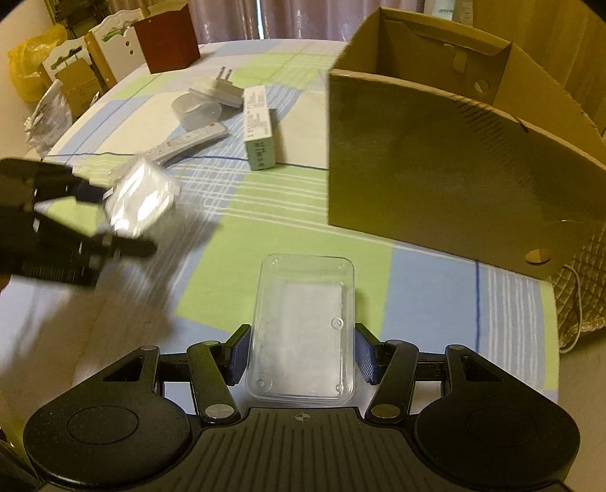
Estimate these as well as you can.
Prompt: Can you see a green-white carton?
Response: yes

